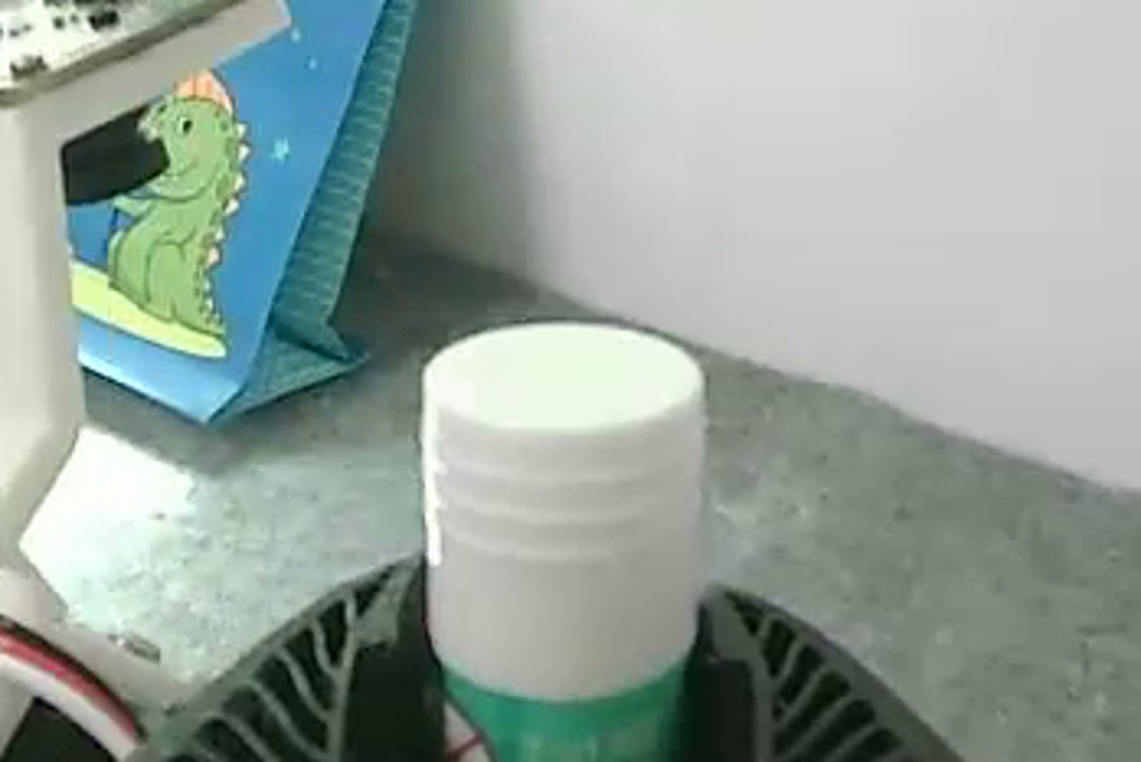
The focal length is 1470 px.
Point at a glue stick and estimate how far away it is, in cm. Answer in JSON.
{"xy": [583, 502], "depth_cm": 11.2}
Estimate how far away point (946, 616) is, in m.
0.451
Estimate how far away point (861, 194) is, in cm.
54.5
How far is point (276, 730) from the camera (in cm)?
10.3
